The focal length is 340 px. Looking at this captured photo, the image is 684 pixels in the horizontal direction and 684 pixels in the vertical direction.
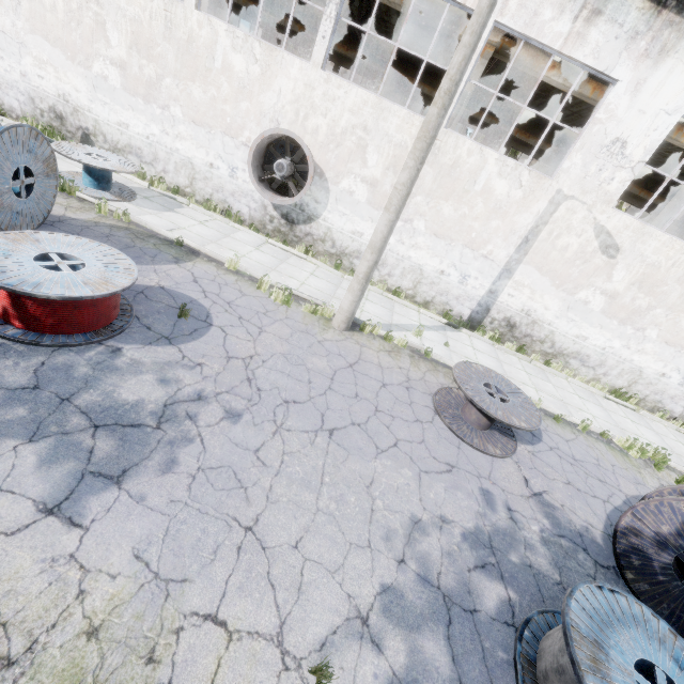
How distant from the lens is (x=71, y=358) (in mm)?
5016

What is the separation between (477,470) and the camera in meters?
6.47

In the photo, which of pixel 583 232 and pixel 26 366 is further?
pixel 583 232

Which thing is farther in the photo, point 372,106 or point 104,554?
point 372,106

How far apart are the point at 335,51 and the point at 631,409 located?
28.6 metres

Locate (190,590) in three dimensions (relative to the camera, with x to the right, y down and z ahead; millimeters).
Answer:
(-1481, 2434, 3350)

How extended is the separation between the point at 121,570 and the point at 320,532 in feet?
6.97

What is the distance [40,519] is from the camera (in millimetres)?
3348

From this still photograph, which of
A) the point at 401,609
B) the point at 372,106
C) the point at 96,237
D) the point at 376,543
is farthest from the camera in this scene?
the point at 372,106

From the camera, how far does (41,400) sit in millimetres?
4332

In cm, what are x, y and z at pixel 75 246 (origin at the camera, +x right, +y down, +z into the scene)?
(-453, -163, 582)

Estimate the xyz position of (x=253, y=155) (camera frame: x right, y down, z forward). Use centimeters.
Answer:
(-288, -610, 1118)

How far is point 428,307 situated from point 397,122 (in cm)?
618

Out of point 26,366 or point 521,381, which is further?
point 521,381

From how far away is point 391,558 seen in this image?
14.5 feet

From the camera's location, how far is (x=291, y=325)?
26.9ft

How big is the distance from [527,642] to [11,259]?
858 cm

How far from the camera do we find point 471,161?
419 inches

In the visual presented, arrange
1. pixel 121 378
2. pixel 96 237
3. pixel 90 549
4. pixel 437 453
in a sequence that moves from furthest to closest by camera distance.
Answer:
1. pixel 96 237
2. pixel 437 453
3. pixel 121 378
4. pixel 90 549

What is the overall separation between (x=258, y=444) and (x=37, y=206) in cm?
705

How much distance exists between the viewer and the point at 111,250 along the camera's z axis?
617 centimetres

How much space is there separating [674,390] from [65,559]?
58.3 feet

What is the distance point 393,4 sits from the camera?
38.0 ft
